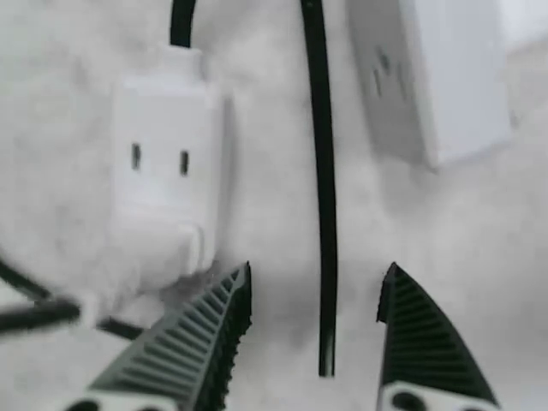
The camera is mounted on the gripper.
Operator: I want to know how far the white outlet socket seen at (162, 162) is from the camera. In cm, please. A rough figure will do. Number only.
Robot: 11
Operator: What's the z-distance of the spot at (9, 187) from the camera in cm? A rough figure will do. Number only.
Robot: 13
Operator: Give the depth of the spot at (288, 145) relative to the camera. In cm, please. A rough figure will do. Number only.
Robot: 12
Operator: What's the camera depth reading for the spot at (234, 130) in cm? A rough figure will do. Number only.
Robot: 12
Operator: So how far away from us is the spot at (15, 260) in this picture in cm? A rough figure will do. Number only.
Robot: 14
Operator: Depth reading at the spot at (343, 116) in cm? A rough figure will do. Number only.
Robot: 12
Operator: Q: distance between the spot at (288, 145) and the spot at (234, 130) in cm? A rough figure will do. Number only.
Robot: 2
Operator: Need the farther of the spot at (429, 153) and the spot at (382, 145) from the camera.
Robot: spot at (382, 145)
